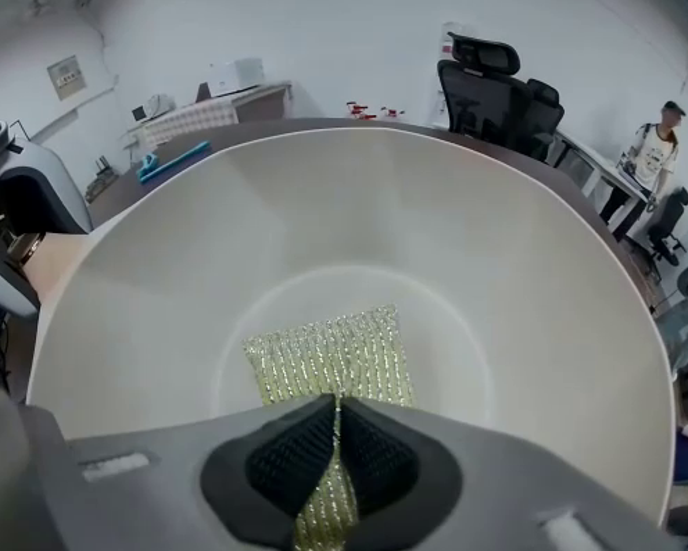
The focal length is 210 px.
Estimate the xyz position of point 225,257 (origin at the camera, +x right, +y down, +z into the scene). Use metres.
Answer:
(-0.090, -0.015, 0.146)

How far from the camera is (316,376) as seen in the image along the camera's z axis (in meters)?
0.117

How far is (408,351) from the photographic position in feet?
0.468

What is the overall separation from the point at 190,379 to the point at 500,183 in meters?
0.251

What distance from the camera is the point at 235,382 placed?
0.415 ft

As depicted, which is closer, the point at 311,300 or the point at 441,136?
the point at 311,300

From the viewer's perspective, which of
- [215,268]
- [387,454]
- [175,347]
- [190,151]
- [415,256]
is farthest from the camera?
[190,151]

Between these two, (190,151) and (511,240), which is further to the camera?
(190,151)

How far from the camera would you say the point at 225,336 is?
0.140 metres

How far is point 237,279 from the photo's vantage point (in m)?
0.154

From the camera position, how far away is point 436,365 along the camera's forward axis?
0.136 metres

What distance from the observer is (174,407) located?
95 millimetres

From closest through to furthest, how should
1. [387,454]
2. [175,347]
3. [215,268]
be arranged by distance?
[387,454]
[175,347]
[215,268]

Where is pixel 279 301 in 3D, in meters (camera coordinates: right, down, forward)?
(-0.052, 0.021, 0.165)

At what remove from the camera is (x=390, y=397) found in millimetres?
118

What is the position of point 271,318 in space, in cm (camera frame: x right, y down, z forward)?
(-5.7, 3.3, 15.6)

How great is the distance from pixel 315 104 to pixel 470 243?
8.135 ft

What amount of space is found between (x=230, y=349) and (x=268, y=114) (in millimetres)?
2290

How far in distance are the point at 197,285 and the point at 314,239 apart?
0.099m

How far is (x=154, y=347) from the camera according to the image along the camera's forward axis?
10.1 centimetres

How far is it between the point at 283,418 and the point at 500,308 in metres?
0.156

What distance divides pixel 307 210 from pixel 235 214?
5.7cm

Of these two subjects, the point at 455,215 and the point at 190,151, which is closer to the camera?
the point at 455,215
